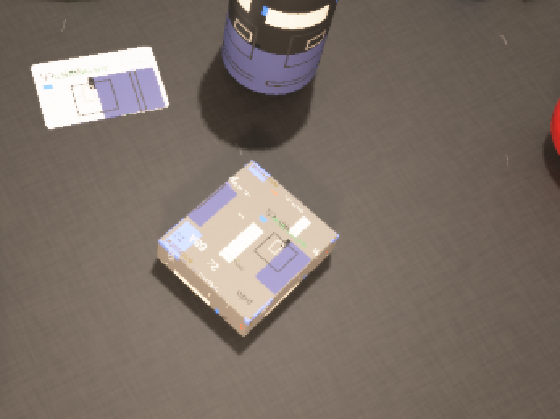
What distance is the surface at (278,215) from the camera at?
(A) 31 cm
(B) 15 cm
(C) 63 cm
(C)
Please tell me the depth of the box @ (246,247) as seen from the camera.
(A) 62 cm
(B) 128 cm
(A)
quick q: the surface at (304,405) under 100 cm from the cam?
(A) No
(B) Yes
(B)
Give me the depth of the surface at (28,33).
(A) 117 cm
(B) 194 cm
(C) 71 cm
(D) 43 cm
(C)
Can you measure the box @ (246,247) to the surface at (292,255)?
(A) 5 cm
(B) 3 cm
(B)
